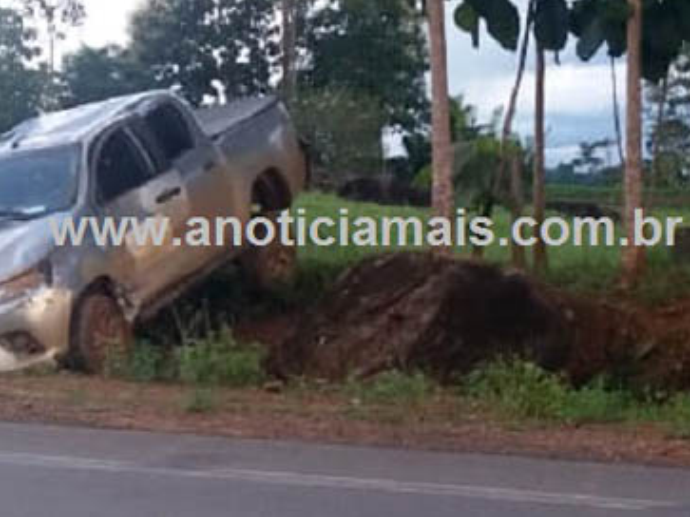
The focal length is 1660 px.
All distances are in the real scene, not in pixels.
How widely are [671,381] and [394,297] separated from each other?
241 cm

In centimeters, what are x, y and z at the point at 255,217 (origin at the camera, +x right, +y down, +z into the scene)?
(-91, -42, 1707)

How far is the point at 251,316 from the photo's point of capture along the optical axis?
1720 centimetres

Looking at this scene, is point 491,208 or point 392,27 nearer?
point 491,208

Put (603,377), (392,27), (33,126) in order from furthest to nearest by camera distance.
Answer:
1. (392,27)
2. (33,126)
3. (603,377)

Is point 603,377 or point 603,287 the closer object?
point 603,377

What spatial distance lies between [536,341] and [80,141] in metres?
4.40

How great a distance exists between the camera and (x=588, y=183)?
32948mm

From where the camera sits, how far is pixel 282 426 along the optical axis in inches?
422

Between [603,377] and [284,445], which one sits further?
[603,377]

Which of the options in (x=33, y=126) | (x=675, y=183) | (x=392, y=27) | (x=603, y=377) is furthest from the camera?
(x=392, y=27)

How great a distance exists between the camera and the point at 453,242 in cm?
1714

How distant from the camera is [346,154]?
36.0 m

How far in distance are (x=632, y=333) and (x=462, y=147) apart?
14.6 ft

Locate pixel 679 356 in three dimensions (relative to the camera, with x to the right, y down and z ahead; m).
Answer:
(2.83, 0.83, 13.98)

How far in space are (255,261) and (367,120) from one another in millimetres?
18865

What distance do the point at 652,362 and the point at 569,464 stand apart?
487 centimetres

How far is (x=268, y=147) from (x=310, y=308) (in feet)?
8.84

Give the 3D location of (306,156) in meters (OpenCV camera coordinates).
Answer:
(-0.42, -1.12, 18.33)

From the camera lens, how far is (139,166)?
1523 centimetres

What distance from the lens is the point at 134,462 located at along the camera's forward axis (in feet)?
30.5

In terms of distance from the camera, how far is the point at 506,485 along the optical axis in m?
8.61

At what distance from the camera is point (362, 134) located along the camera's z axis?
35786 millimetres
